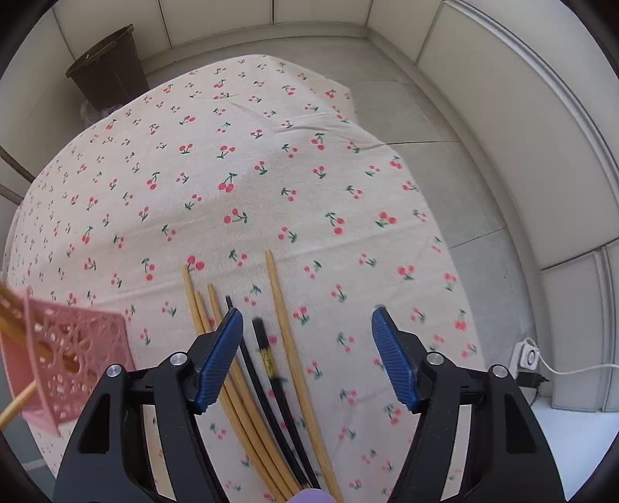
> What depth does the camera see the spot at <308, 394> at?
The spot at <308, 394> sits about 14.3 centimetres away.
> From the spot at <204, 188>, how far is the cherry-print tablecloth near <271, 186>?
5.4 centimetres
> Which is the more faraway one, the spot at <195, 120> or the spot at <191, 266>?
It's the spot at <195, 120>.
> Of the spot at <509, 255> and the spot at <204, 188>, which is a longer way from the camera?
The spot at <509, 255> lies farther out.
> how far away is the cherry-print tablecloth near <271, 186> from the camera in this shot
17.9 centimetres, roughly.
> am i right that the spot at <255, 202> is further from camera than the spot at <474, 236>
no
